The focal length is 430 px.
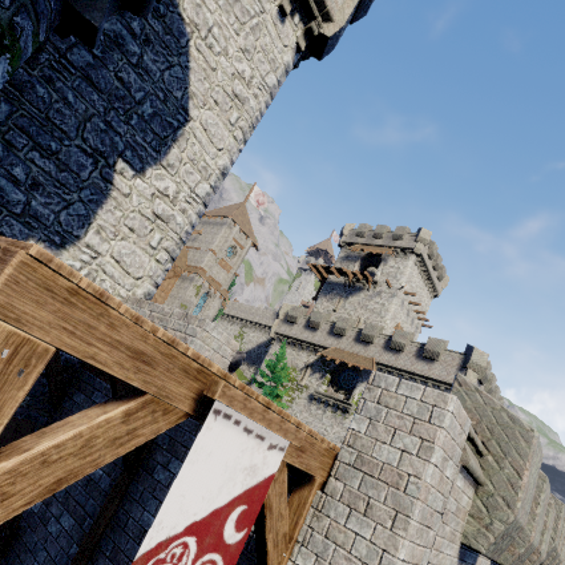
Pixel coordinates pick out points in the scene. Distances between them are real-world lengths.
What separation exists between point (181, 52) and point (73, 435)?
8.63 metres

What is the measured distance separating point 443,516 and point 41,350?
4733 millimetres

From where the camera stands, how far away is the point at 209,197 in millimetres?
10124

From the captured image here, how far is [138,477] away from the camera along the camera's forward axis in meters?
5.98

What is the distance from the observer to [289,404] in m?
41.5

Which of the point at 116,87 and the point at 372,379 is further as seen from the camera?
the point at 116,87

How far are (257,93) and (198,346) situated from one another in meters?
6.91

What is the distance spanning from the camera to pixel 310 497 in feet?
15.3

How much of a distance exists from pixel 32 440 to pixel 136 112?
24.3ft

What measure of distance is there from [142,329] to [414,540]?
349 centimetres

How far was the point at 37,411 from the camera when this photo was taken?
7.55m

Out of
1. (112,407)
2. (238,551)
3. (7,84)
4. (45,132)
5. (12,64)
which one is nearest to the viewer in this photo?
(112,407)

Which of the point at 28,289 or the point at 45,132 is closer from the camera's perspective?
the point at 28,289

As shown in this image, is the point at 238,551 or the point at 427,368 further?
the point at 427,368

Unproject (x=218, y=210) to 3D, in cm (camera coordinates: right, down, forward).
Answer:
(-927, -1018, 6046)

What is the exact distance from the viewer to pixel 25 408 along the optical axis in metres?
7.38

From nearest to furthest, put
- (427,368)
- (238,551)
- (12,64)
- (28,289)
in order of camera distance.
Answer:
1. (28,289)
2. (238,551)
3. (12,64)
4. (427,368)

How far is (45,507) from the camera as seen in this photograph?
6540 millimetres

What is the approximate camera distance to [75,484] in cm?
650

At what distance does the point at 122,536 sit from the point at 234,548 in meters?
3.11

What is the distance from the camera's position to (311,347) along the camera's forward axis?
43549 mm

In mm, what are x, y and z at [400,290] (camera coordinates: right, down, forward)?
(13275, 969, 49164)

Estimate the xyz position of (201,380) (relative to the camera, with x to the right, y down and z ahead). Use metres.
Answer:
(-0.61, 0.73, 3.10)
